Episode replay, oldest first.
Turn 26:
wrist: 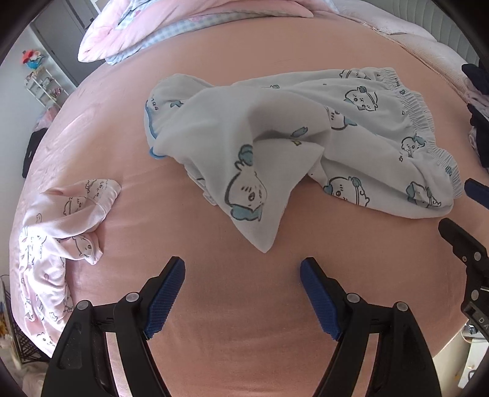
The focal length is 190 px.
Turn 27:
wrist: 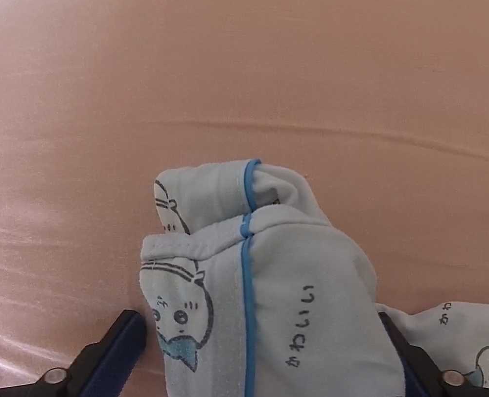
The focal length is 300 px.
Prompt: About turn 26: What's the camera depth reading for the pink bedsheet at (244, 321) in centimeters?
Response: Close to 12.2 centimeters.

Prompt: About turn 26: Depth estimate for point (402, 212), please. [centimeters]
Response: The camera is 11.5 centimeters from point (402, 212).

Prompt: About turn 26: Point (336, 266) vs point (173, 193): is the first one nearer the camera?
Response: yes

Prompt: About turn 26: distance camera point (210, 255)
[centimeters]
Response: It's roughly 14.6 centimeters from the lens.

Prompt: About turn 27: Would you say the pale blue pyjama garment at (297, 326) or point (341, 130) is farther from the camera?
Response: Point (341, 130) sits farther back.

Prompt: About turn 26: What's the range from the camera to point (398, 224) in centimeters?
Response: Its depth is about 12.0 centimeters.

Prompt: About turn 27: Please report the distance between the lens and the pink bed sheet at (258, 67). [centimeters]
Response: 15.5 centimeters, roughly.

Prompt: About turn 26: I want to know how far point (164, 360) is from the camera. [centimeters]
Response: 11.7 centimeters.

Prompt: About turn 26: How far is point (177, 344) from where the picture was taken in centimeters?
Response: The depth is 12.2 centimeters.

